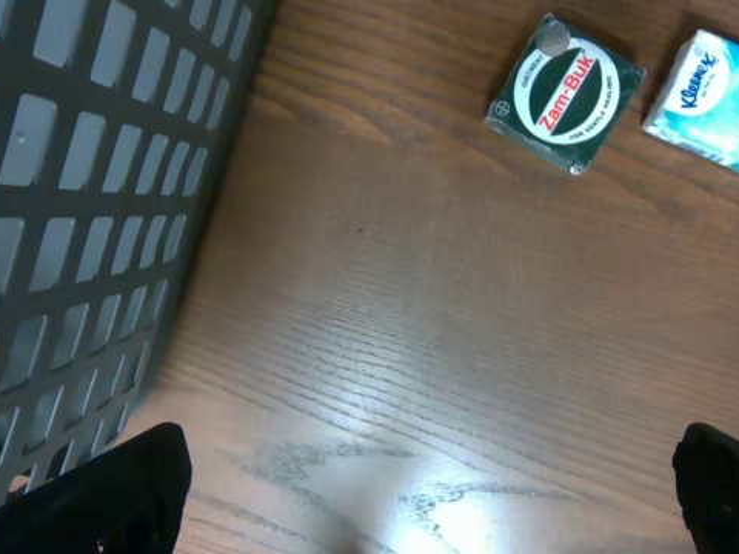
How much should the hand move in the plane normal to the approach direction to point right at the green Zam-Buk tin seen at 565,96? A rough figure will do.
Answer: 0.07 m to the right, then 0.04 m up.
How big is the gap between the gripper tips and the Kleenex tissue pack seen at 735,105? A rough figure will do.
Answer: 0.26 m.
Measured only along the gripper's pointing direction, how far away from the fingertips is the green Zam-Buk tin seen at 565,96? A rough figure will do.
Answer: 0.21 m.
